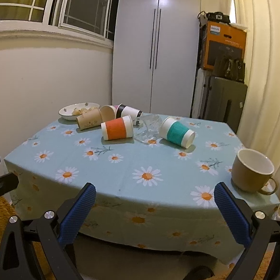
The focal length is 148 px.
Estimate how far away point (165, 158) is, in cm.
38.1
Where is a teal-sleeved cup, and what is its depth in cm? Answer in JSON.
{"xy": [177, 132], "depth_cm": 41.4}
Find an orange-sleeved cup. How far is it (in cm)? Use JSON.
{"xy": [117, 128], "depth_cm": 41.8}
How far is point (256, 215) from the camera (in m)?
0.061
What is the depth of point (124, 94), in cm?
175.1
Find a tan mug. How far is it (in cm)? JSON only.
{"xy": [251, 170], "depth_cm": 23.9}
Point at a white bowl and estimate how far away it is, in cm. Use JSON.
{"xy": [79, 111], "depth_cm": 59.2}
